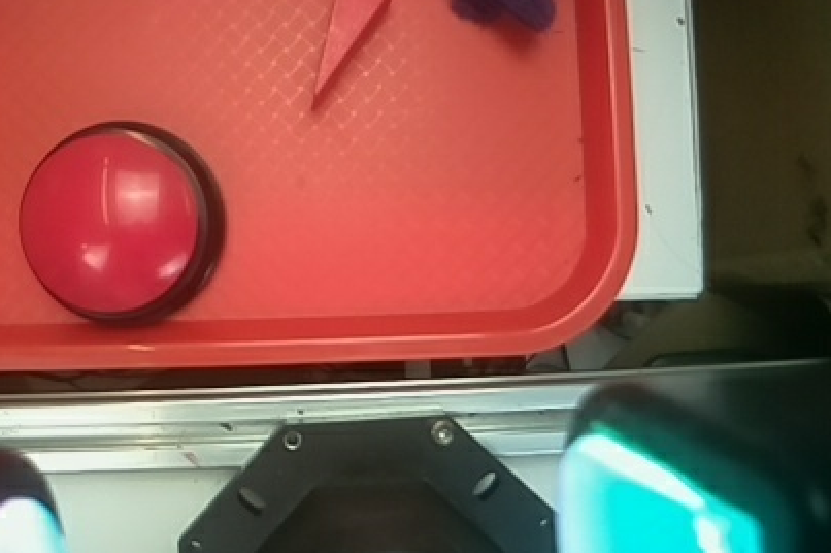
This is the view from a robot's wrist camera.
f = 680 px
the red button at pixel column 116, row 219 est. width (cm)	7.8
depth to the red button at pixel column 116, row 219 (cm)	26.2
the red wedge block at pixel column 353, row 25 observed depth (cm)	27.7
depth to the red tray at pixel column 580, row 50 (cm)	30.0
